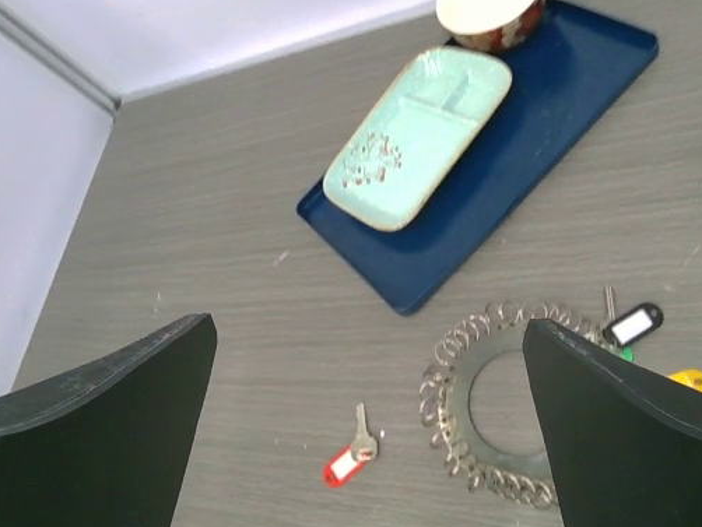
Camera distance of the surface at (411, 31)? Measure in cm.
About 67.3 centimeters
Need the closer of the surface at (456, 24) and the surface at (262, 94) to the camera.
The surface at (456, 24)
For the log: distance between the surface at (456, 24) and the surface at (115, 147)? Measure in cm.
About 59.7 centimeters
Say which is nearer to the lens: the surface at (312, 457) or the surface at (270, 343).
The surface at (312, 457)
What is the depth value of the surface at (701, 459)? Measure in cm.
About 6.7 centimeters
What distance is the surface at (115, 147) from the camera at? Measure in cm.
About 90.0 centimeters
What is the direct line distance between the surface at (312, 457) and the surface at (270, 343)? Measure in cm.
About 13.2 centimeters
